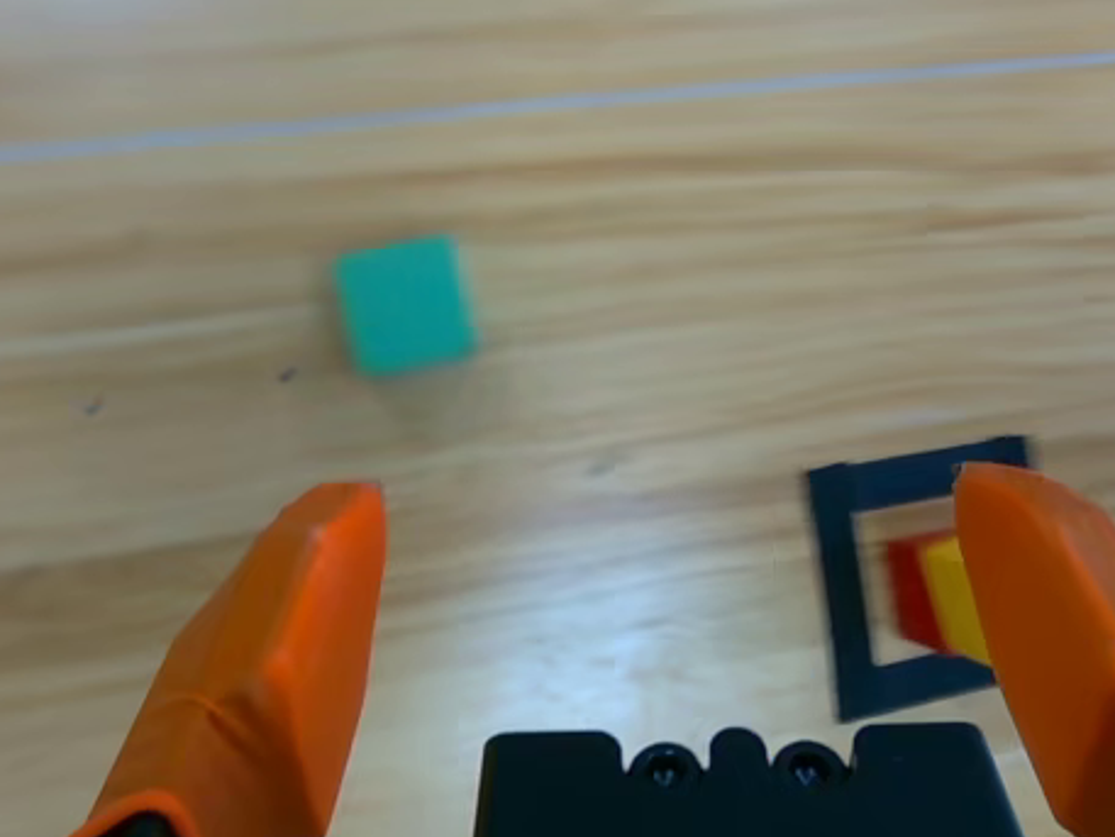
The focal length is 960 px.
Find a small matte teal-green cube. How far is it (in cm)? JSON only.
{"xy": [401, 303], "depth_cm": 31.5}
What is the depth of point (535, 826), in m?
0.073
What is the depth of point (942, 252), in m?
0.394
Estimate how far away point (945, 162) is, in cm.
39.4
